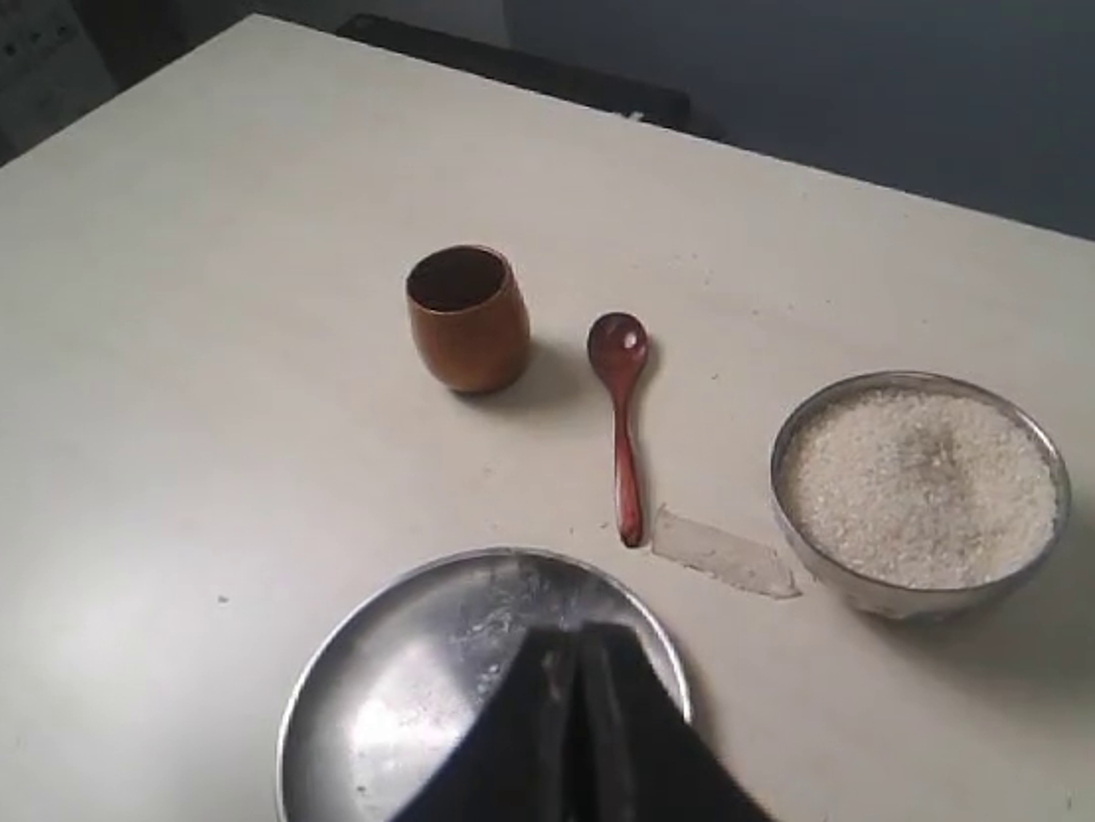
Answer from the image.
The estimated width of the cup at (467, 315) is 2.7 inches.
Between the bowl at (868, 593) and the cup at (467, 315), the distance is 10.9 inches.
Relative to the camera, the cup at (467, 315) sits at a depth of 22.7 inches.
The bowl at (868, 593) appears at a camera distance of 17.8 inches.
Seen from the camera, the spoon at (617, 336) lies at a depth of 25.4 inches.
